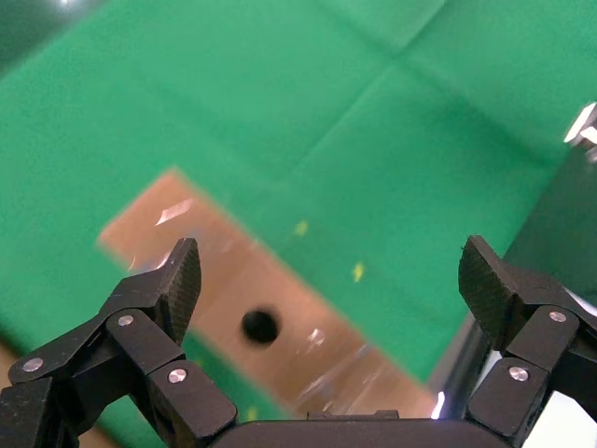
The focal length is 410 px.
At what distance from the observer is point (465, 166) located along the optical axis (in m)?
0.53

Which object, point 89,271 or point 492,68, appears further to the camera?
point 492,68

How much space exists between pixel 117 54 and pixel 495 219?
0.51 m

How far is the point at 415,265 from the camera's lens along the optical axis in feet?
1.57

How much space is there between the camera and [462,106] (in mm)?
554

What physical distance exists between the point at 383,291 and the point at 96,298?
12.04 inches

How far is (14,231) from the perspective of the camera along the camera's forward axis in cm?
40.9

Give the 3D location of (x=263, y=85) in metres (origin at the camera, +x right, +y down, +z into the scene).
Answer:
(-0.043, -0.173, 0.508)

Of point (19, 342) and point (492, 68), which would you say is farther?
point (492, 68)

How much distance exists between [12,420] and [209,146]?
41.7cm

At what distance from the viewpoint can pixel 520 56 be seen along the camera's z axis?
23.68 inches

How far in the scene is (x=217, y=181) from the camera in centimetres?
46.3

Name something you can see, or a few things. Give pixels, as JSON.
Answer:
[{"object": "cardboard box", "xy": [316, 327]}]

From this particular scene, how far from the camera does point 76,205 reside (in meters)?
0.43

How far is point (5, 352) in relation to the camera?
0.38m

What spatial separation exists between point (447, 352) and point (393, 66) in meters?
0.38

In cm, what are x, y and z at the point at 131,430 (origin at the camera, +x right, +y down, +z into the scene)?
(-16.2, 20.1, 39.2)
